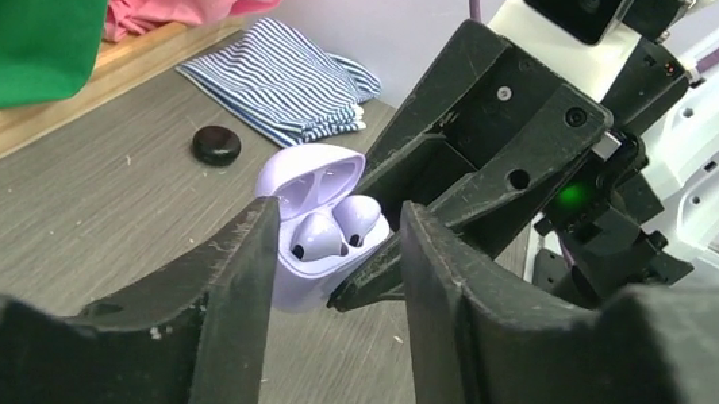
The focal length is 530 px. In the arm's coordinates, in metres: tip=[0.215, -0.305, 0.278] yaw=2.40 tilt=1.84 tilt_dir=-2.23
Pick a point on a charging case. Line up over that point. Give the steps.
Charging case: at (310, 177)
Going straight down, the gripper lands at: (327, 234)
Error right in the image ≈ -0.009 m
Error up in the image ≈ 0.012 m
Image right, in the arm's axes = (cos(yaw), sin(yaw)) = (cos(2.40), sin(2.40)) = (-0.737, 0.675)
Image up, in the arm's axes = (-sin(yaw), cos(yaw)) = (-0.675, -0.737)
Move = error right × image right + error up × image up = -0.009 × (-0.737, 0.675) + 0.012 × (-0.675, -0.737) = (-0.001, -0.015) m
New position = tip + move = (0.215, -0.305) + (-0.001, -0.015) = (0.214, -0.320) m
Distance to move = √((-0.001)² + (-0.015)²) = 0.015 m
Lined up before moving (within 0.02 m)? 0.015 < 0.02, so yes
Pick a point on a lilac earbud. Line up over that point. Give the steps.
Lilac earbud: at (358, 211)
Going straight down, the gripper lands at: (327, 234)
Error right in the image ≈ 0.010 m
Error up in the image ≈ 0.014 m
Image right, in the arm's axes = (cos(yaw), sin(yaw)) = (cos(2.40), sin(2.40)) = (-0.737, 0.675)
Image up, in the arm's axes = (-sin(yaw), cos(yaw)) = (-0.675, -0.737)
Move = error right × image right + error up × image up = 0.010 × (-0.737, 0.675) + 0.014 × (-0.675, -0.737) = (-0.017, -0.004) m
New position = tip + move = (0.215, -0.305) + (-0.017, -0.004) = (0.198, -0.309) m
Distance to move = √((-0.017)² + (-0.004)²) = 0.017 m
Lined up before moving (within 0.02 m)? 0.017 < 0.02, so yes
